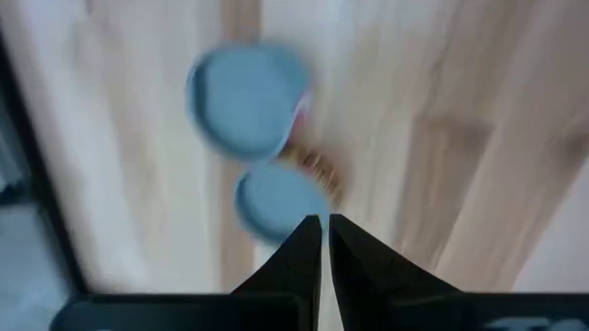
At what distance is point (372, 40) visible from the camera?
168mm

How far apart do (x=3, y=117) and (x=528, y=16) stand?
38.1cm

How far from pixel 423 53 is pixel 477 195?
3.35 inches

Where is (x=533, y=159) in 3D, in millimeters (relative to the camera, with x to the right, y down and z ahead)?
(122, -3, 166)

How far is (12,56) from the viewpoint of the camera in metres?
0.267

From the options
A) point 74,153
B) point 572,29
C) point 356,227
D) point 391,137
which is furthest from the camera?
point 74,153

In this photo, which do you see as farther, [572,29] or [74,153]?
[74,153]

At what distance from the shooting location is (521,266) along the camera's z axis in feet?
0.631

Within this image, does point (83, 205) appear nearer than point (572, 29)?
No

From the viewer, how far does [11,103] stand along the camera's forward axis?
27.7 centimetres

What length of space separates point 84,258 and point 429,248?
37.0 centimetres

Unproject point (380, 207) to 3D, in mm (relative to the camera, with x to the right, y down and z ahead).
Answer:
(55, 27, 208)

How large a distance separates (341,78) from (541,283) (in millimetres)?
171

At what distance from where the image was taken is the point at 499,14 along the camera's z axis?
146 millimetres

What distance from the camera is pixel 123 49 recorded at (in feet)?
0.738

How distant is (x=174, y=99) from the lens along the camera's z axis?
22.9 centimetres

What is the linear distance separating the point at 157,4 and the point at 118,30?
3.9 centimetres

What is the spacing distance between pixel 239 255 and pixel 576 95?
24.2 centimetres

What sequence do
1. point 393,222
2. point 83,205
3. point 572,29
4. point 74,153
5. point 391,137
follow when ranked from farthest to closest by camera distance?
point 83,205 > point 74,153 > point 393,222 > point 391,137 > point 572,29

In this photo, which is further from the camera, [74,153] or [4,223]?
[4,223]

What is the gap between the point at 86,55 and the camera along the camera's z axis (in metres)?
0.239

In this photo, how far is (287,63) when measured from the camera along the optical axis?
0.183m

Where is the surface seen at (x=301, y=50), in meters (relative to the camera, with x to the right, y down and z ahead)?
(0.004, -0.064, 0.183)
